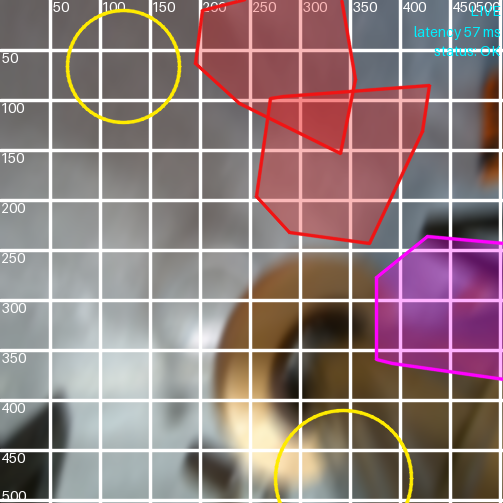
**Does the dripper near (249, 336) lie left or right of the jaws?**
Right for the dripper near (249, 336).

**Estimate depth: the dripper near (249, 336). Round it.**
Its depth is about 11 cm.

